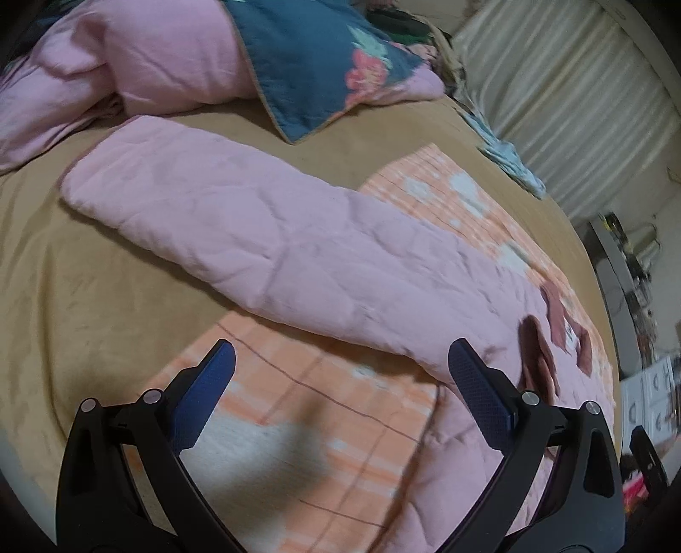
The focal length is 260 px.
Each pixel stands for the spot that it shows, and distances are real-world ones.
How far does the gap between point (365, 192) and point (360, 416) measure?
263 mm

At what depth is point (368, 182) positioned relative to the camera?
343 millimetres

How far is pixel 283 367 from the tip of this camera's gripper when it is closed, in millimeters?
62

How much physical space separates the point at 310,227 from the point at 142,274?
14.1 cm

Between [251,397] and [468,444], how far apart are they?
162mm

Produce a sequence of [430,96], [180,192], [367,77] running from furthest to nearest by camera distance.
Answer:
[430,96] > [367,77] > [180,192]

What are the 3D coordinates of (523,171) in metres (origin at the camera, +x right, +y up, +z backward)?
(0.740, 0.401, -0.813)

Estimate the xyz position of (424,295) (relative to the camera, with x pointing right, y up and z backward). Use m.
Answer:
(0.069, -0.020, -0.205)

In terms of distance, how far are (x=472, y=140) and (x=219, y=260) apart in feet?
3.255

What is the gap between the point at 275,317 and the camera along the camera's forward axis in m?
0.172

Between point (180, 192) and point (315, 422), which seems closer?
point (315, 422)

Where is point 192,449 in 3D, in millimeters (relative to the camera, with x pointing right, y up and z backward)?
(-89, -107, -111)

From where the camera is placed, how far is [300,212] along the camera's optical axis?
0.723ft

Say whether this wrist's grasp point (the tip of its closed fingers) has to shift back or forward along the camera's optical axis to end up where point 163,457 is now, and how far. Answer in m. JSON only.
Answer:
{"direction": "back", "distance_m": 0.092}

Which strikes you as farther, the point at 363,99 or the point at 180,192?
the point at 363,99

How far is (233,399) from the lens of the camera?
141 mm

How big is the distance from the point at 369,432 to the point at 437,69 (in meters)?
2.142

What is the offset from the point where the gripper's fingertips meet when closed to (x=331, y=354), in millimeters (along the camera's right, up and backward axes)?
(-6, -26, -56)

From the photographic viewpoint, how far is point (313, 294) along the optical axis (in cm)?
17.4

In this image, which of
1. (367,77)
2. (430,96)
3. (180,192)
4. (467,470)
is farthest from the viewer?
(430,96)

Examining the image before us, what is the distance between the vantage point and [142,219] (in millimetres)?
150

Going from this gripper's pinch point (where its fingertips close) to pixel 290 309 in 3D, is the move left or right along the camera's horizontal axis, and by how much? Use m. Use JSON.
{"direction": "left", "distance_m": 0.032}

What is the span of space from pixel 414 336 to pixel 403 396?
5.4cm

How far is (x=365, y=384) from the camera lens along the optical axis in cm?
18.3

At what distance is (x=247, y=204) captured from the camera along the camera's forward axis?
19.8 cm

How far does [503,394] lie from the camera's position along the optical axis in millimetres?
65

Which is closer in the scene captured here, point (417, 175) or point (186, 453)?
point (186, 453)
